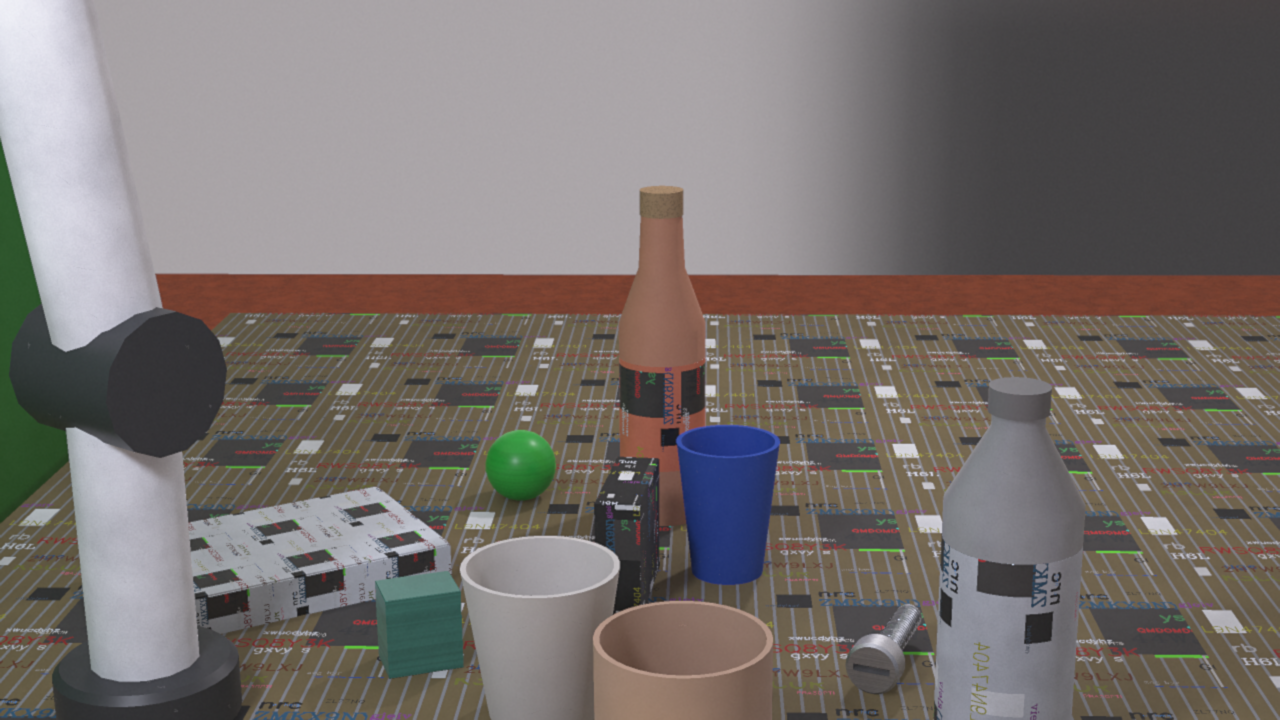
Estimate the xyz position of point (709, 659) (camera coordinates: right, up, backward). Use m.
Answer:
(0.035, -0.152, -0.869)

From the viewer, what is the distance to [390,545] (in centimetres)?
109.0

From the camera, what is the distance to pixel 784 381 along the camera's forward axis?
60.01 inches

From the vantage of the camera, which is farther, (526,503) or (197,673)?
(526,503)

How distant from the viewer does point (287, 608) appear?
1045 millimetres

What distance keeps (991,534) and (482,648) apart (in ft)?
0.89

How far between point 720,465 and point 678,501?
133mm

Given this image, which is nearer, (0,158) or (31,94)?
(31,94)

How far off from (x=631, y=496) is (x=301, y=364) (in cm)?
64.2

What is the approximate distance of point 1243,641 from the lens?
3.299 ft

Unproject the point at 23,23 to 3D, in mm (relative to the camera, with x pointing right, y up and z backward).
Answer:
(-279, 152, -776)

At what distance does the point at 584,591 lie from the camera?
87.4 cm

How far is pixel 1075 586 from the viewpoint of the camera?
838 millimetres

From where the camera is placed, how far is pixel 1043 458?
82.4cm

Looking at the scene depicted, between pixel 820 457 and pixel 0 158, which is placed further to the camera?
pixel 0 158

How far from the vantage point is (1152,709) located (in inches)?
36.42

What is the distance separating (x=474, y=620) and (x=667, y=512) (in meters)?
0.31
